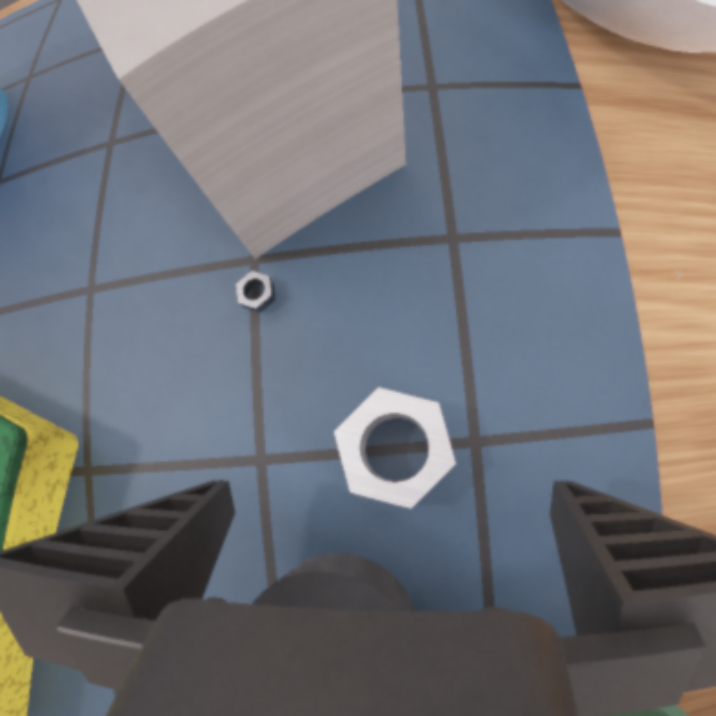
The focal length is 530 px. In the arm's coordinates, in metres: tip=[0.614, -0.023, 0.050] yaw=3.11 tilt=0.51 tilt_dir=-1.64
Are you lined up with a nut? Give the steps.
Nut: at (360, 424)
Going straight down, the gripper lands at: (390, 497)
Offset right in the image ~ -0.007 m
Offset up in the image ~ 0.018 m
Image right, in the arm's axes = (cos(yaw), sin(yaw)) = (cos(3.11), sin(3.11)) = (-1.000, 0.032)
Image up, in the arm's axes = (-sin(yaw), cos(yaw)) = (-0.032, -1.000)
Move = offset right * image right + offset up * image up = -0.007 * (-1.000, 0.032) + 0.018 * (-0.032, -1.000) = (0.006, -0.018) m
Goal = tip + move = (0.614, -0.023) + (0.006, -0.018) = (0.620, -0.041) m
Length of the move = sqrt(0.006**2 + (-0.018)**2) = 0.019 m
Lined up (within 0.02 m)? 0.019 < 0.02, so yes
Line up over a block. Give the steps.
Block: at (260, 80)
Going straight down, the gripper lands at: (390, 497)
Offset right in the image ~ -0.022 m
Offset up in the image ~ 0.078 m
Image right, in the arm's axes = (cos(yaw), sin(yaw)) = (cos(3.11), sin(3.11)) = (-1.000, 0.032)
Image up, in the arm's axes = (-sin(yaw), cos(yaw)) = (-0.032, -1.000)
Move = offset right * image right + offset up * image up = -0.022 * (-1.000, 0.032) + 0.078 * (-0.032, -1.000) = (0.020, -0.079) m
Goal = tip + move = (0.614, -0.023) + (0.020, -0.079) = (0.634, -0.102) m
Length of the move = sqrt(0.020**2 + (-0.079)**2) = 0.081 m
Lined up before the move (within 0.02 m)? 0.081 >= 0.02, so no
